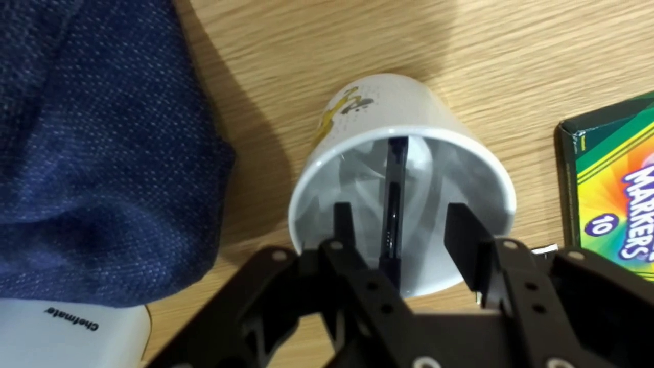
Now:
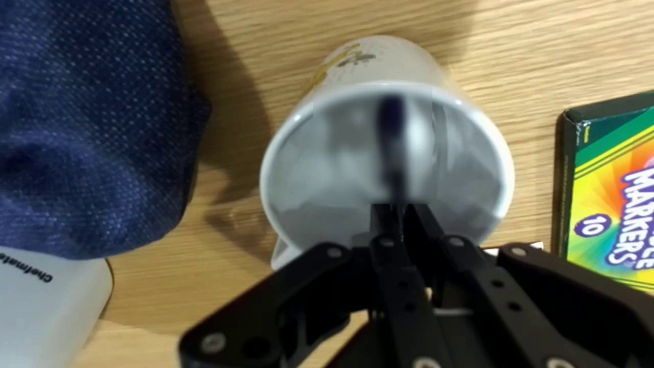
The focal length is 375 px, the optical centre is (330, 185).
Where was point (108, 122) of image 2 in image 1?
[149, 181]
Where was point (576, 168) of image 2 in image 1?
[578, 174]
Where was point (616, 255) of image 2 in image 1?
[628, 250]
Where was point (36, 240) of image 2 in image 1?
[84, 293]
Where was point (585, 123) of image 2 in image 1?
[580, 133]
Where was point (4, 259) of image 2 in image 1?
[54, 313]
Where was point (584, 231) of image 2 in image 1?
[594, 230]
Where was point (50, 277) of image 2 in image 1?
[96, 325]
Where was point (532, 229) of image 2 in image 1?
[544, 233]
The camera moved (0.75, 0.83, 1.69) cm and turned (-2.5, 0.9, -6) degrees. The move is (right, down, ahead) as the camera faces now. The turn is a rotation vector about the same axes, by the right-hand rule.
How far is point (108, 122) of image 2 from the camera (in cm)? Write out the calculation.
Same point in image 1: (149, 181)
Lens distortion: small
With the camera's turn undone = (149, 181) rotated by (2.5, -0.9, 6) degrees = (144, 145)
Shift in x = 144 - 108 = 36 px
Pixels from centre = 144 - 330 = -186 px
Depth = (focal length * move right - pixels from centre * move ahead) / shift = (375 * 0.75 - (-186) * 1.69) / 36 = (281.25 - (-314.34)) / 36 = 595.59 / 36 = 16.5 cm
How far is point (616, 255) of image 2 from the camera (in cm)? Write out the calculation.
Same point in image 1: (628, 250)
Lens distortion: small
With the camera's turn undone = (628, 250) rotated by (2.5, -0.9, 6) degrees = (609, 262)
Shift in x = 609 - 616 = -7 px, too small to triangulate
Depth by eye ≈ 26.0 cm
